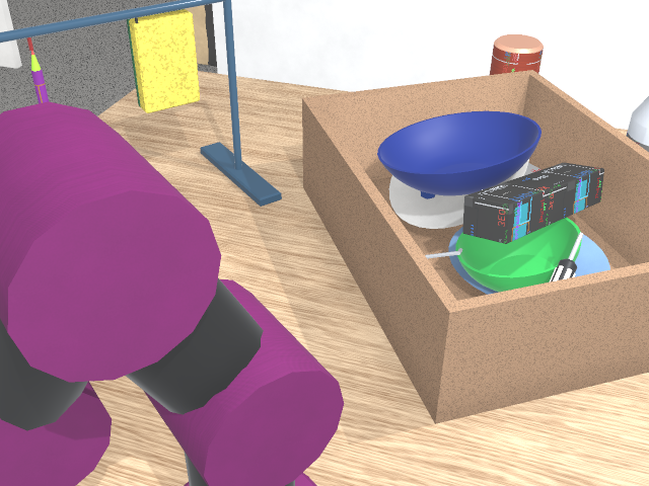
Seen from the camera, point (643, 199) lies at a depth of 76.0 cm.
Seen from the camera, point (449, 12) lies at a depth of 127.4 cm.
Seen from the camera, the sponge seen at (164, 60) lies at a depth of 81.6 cm.
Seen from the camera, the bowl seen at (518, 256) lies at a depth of 78.2 cm.
